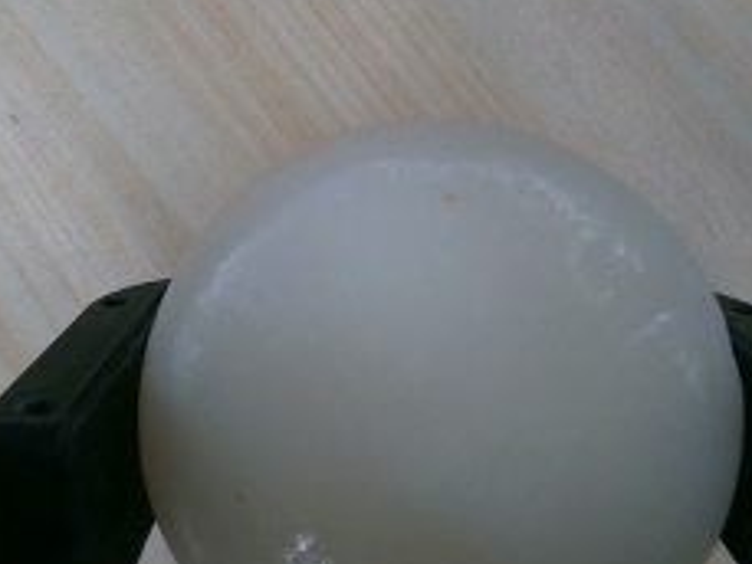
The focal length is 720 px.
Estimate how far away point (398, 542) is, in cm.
7.1
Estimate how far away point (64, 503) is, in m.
0.067
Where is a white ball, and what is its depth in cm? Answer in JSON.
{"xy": [441, 391], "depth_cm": 7.0}
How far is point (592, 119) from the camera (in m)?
0.119
